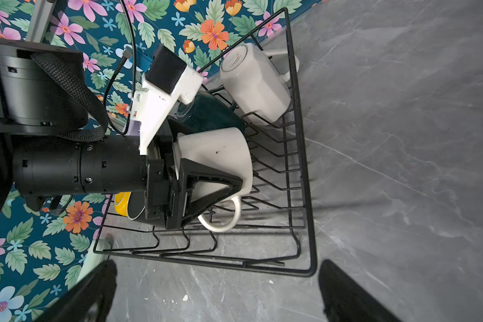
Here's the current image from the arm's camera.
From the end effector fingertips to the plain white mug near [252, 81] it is 250 millimetres.
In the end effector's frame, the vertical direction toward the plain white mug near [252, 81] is up.
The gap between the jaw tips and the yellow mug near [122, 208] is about 371 millimetres.
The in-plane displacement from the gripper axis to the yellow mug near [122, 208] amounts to 181 millimetres left and 191 millimetres down.
